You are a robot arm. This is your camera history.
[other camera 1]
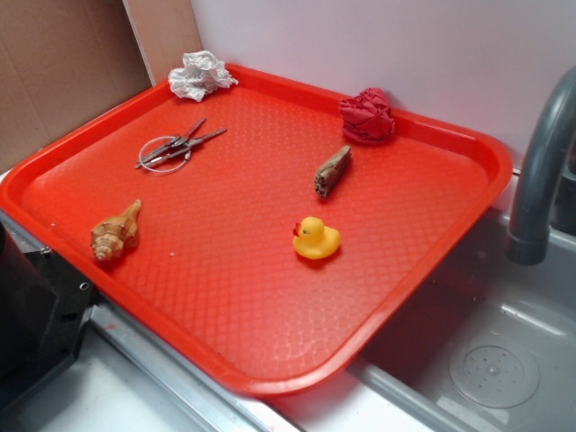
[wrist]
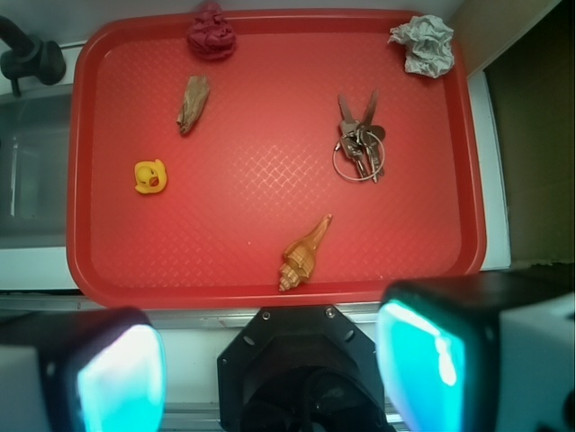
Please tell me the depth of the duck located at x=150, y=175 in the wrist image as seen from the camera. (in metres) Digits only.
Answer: 0.281
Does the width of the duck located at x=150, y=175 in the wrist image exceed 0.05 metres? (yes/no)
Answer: no
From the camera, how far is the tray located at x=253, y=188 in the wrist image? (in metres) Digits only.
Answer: 0.297
